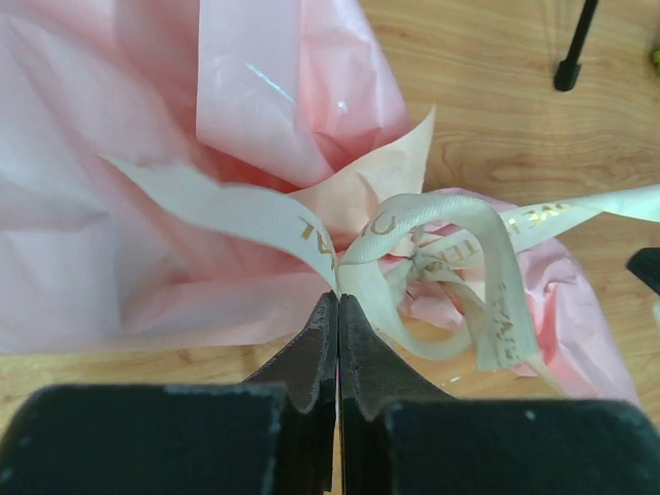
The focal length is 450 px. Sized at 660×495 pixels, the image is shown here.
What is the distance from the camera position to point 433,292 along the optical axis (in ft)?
0.803

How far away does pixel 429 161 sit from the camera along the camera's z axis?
0.293m

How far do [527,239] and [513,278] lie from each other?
0.082 metres

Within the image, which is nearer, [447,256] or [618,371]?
[447,256]

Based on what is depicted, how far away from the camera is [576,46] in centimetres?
31.8

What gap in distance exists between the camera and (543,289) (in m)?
0.259

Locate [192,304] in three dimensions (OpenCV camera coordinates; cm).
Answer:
(-5.1, 2.1, 16.5)

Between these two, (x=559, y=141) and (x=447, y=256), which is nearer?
(x=447, y=256)

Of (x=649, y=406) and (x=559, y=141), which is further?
(x=649, y=406)

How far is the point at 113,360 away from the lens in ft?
0.717

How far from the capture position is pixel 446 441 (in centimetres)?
3.1

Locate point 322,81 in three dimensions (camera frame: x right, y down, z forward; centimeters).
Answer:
(-0.3, -7.1, 19.1)

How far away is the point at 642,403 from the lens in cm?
41.9

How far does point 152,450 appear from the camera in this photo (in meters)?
0.031

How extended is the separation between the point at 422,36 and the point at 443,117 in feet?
0.172

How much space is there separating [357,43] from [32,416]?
18.1cm

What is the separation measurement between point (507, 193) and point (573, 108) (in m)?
0.100

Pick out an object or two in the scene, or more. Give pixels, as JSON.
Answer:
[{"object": "ribbon", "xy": [434, 222]}]
